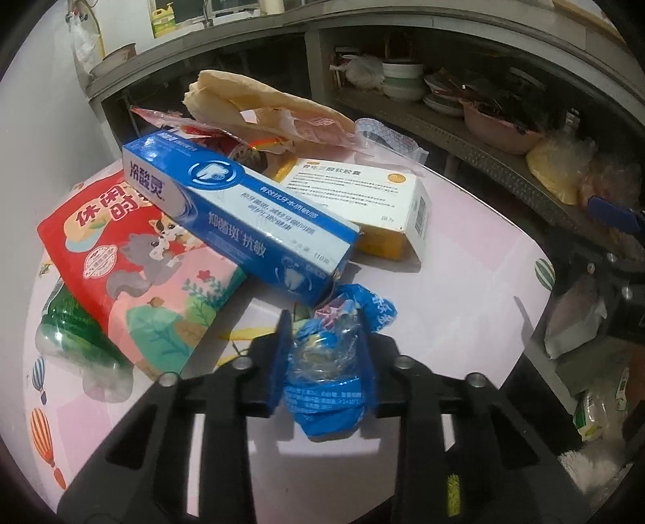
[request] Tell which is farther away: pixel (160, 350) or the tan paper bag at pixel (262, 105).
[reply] the tan paper bag at pixel (262, 105)
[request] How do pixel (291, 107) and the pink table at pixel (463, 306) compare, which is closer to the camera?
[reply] the pink table at pixel (463, 306)
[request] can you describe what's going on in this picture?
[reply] a black gripper is reaching over a small pale table with balloon drawings on it, where packaging is piled up, including a red snack bag, a blue box, a white and yellow box, a green bottle and some crumpled wrappers. behind it, a curved counter has shelves underneath with bowls, plastic bags and other clutter.
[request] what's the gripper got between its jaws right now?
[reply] a crumpled blue plastic wrapper
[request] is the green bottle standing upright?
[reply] no, it's lying on its side
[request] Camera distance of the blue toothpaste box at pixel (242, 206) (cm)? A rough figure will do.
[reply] 13 cm
